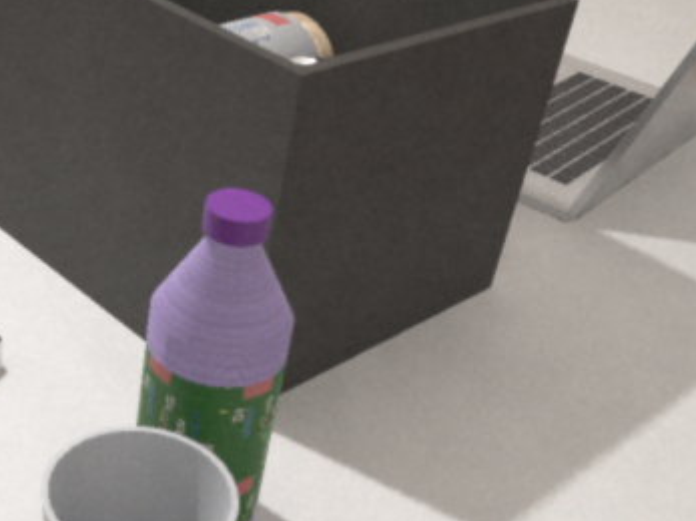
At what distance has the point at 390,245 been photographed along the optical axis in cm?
72.2

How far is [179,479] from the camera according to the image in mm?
518

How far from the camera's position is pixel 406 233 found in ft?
2.397

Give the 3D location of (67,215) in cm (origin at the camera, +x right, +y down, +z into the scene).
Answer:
(-18.6, -3.0, 74.4)

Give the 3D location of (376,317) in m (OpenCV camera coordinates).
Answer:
(0.017, 0.037, 0.754)

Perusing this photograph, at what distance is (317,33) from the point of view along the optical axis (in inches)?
33.66

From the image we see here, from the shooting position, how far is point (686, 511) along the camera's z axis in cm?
69.2

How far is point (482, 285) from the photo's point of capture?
854mm

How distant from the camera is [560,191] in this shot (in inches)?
39.39

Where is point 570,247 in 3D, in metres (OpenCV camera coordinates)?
(0.173, -0.010, 0.944)

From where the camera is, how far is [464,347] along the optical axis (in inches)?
31.19

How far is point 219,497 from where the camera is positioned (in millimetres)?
501
